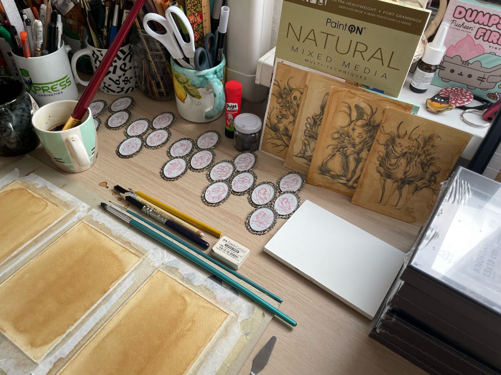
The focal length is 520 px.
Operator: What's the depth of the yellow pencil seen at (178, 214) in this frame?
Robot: about 66 cm
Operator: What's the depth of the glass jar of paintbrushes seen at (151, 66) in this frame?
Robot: about 79 cm
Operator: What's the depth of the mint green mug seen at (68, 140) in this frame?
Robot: about 66 cm
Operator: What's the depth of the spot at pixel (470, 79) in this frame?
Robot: about 68 cm
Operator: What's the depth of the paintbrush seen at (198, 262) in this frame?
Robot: about 61 cm
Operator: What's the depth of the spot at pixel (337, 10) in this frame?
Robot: about 60 cm
